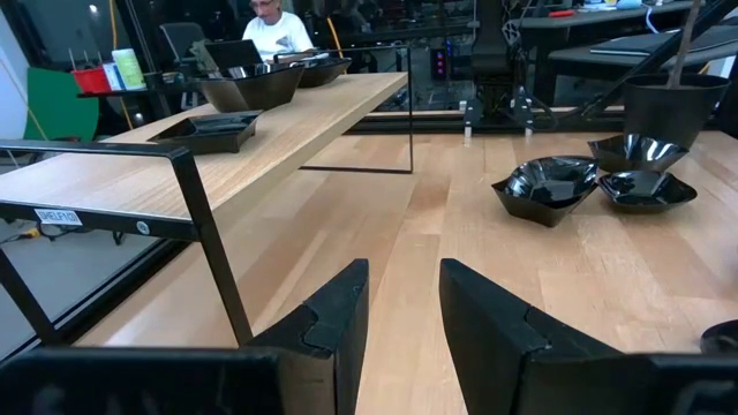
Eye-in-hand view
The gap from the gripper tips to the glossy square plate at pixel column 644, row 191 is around 0.408m.
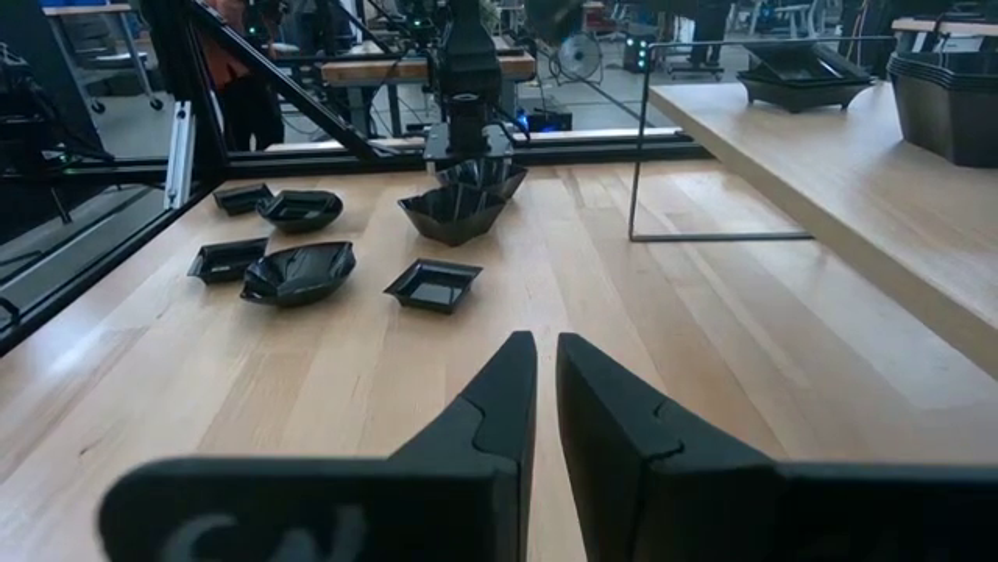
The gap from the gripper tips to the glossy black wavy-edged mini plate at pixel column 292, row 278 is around 0.364m.
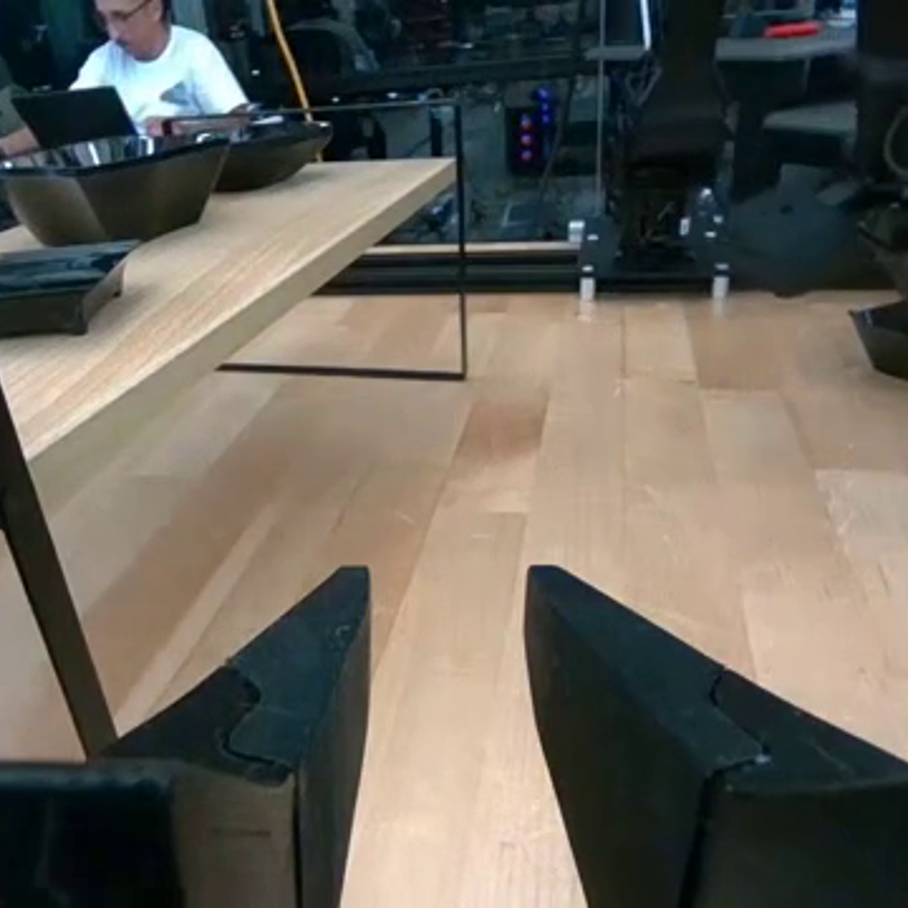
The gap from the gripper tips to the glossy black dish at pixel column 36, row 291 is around 0.200m.
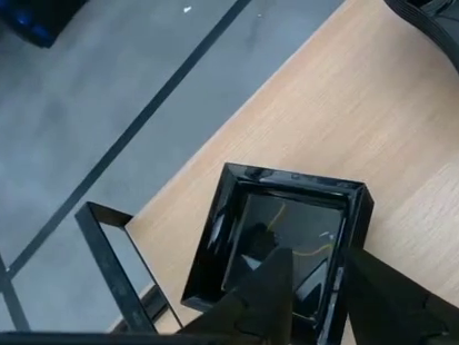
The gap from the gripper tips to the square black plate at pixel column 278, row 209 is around 0.037m.
